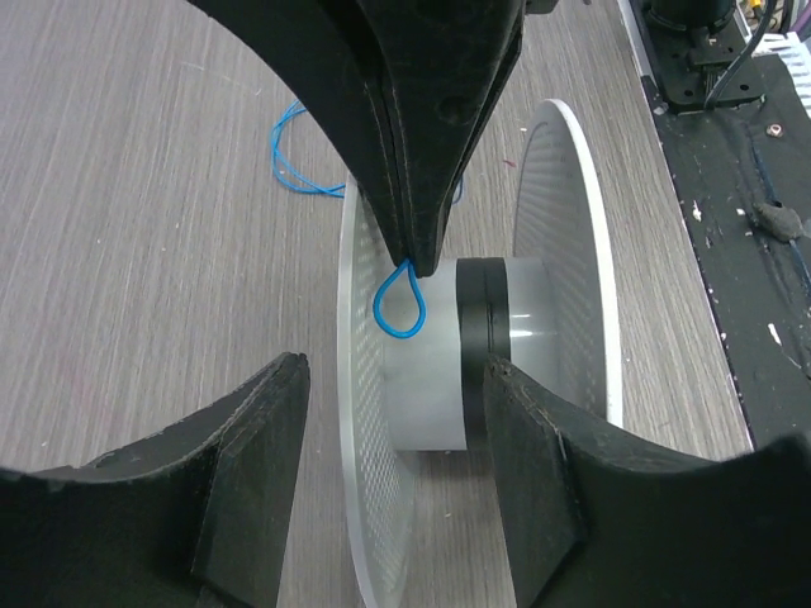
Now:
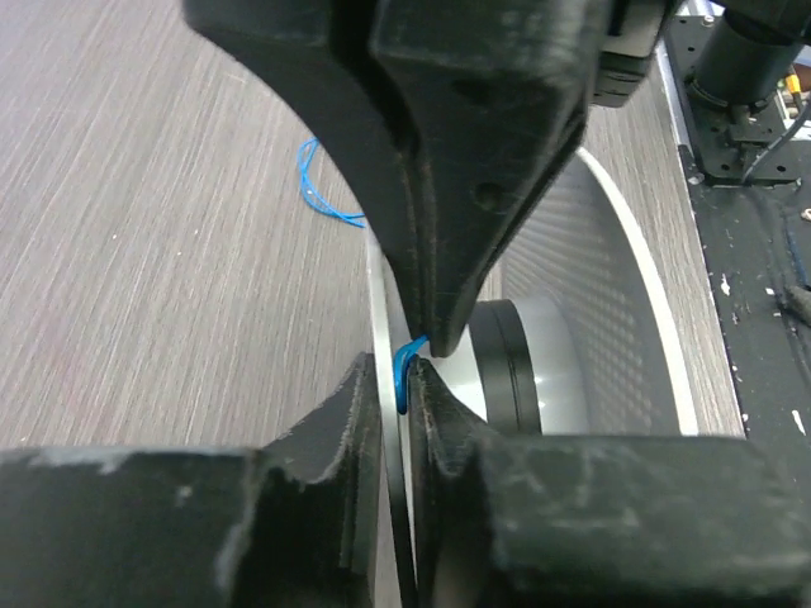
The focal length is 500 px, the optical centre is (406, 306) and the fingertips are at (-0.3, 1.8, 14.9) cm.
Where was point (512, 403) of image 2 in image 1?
[486, 342]
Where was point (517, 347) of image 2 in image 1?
[498, 295]
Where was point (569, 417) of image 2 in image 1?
[539, 351]
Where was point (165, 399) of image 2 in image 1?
[171, 389]
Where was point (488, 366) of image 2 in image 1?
[468, 313]
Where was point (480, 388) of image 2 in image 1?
[458, 331]
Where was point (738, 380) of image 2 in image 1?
[714, 302]
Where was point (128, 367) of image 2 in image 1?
[132, 364]
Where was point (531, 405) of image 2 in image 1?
[503, 343]
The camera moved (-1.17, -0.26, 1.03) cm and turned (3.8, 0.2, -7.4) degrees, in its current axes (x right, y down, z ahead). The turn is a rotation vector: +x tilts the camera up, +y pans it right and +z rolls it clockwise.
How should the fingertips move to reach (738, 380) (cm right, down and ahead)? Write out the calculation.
Same point in image 1: (714, 302)
Lens distortion: small
With the camera's turn undone = (714, 302) rotated by (-3.8, -0.2, 7.4) degrees = (709, 375)
Disparity in x = 709 - 738 = -29 px
Pixels from centre = 709 - 406 = 303 px
Depth = (focal length · move right - pixels from centre · move ahead) / disparity = (500 · (-1.17) - 303 · 1.03) / (-29) = (-585 - 312.09) / (-29) = -897.09 / (-29) = 30.9 cm
Right of the camera ≈ 20.8 cm
Down from the camera ≈ 4.6 cm
From the fingertips = (right, down, depth) - fingertips = (20.8, 4.6, 30.9) - (-0.3, 1.8, 14.9) = (21.1, 2.8, 16.0) cm
If I closed now, would that point be between the fingertips? no
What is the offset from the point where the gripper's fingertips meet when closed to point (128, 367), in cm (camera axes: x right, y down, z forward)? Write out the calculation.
Same point in image 1: (132, 364)
Lens distortion: small
With the camera's turn undone = (132, 364) rotated by (-3.8, -0.2, 7.4) degrees = (120, 362)
Disparity in x = 120 - 128 = -8 px, too small to triangulate
Depth by eye ≈ 32.6 cm
Right of the camera ≈ -18.4 cm
Down from the camera ≈ 4.0 cm
From the fingertips = (right, down, depth) - fingertips = (-18.4, 4.0, 32.6) - (-0.3, 1.8, 14.9) = (-18.1, 2.2, 17.7) cm
If I closed now, would that point be between the fingertips? no
